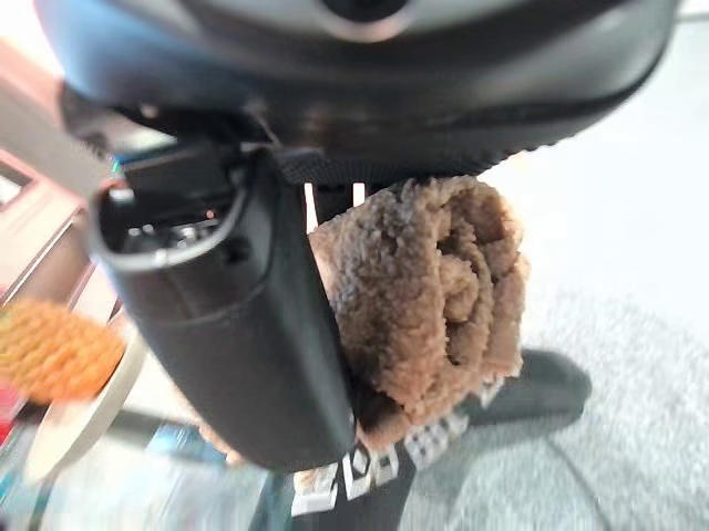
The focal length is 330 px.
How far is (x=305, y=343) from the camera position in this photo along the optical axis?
2.44 inches

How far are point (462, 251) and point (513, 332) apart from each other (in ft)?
0.079

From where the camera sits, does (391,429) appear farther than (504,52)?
Yes

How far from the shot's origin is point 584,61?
1.80 inches

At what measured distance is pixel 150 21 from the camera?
3.8cm

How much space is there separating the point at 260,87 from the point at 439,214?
0.042 metres

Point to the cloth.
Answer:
(428, 288)

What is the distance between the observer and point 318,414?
0.069 meters

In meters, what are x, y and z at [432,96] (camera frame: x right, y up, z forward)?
(0.011, 0.025, 0.046)

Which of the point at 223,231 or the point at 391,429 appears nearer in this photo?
the point at 223,231

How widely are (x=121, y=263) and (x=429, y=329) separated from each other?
0.053 meters

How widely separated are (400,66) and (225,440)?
7.7cm

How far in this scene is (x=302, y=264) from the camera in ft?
0.196

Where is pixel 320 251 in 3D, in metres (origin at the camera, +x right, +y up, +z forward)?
(-0.009, 0.007, 0.094)

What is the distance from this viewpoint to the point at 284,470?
0.248ft

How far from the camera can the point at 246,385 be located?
6.3 cm

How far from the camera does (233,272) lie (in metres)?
0.049
